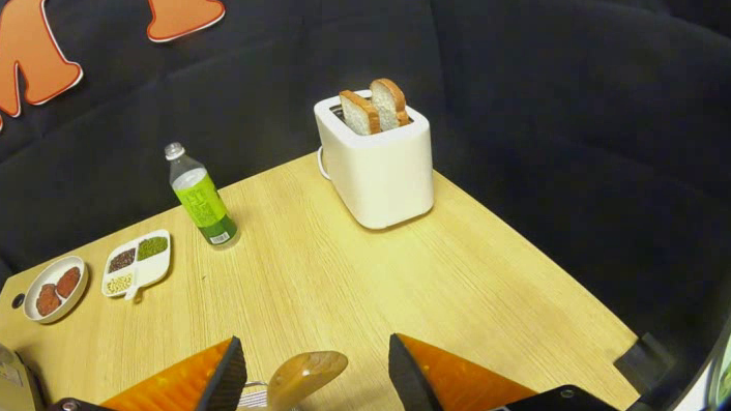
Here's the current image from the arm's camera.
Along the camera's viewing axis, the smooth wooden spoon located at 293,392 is 14.1 centimetres out.
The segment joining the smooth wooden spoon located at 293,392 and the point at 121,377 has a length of 36.2 centimetres.
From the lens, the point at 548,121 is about 61.1 centimetres away.
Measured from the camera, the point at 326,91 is 71.1 centimetres away.
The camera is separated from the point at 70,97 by 43.7 centimetres.
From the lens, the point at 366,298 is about 38.2 centimetres away.
